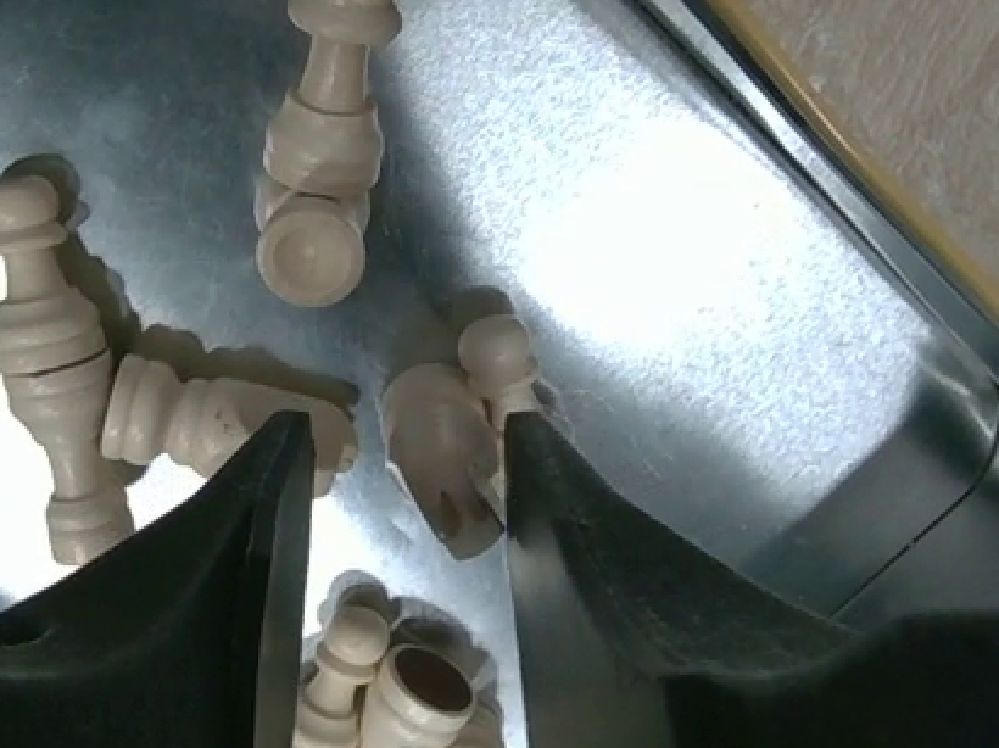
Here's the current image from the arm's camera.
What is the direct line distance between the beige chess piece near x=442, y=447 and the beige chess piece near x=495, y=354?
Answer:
approximately 1.6 cm
